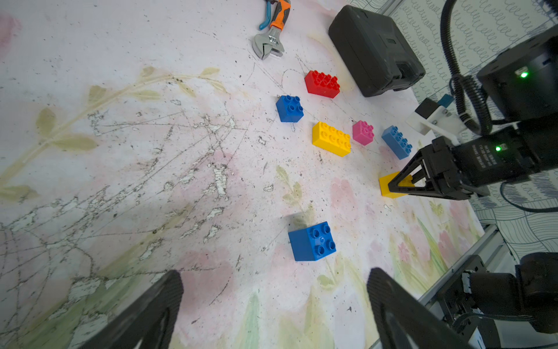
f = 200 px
For the light blue oblong brick at pixel 396,142 to reach the lone blue brick at pixel 311,240, which vertical direction in the image does it need to move? down
is the pink brick at pixel 363,132 too far away for the fingertips if they can only reach 20 centimeters? Yes or no? yes
Which way do you shift the gripper sideways to widen the gap between it and the lone blue brick at pixel 311,240? left
Is the small yellow brick at pixel 384,181 outside the sphere of radius 50 centimeters centered on the gripper fingertips? Yes or no? no
Tell me: which way should the gripper move sideways to avoid the light blue oblong brick at pixel 396,142, left or right? left
What is the depth of the lone blue brick at pixel 311,240 relative to the light blue oblong brick at pixel 396,142, as seen from the camera: farther or closer? closer
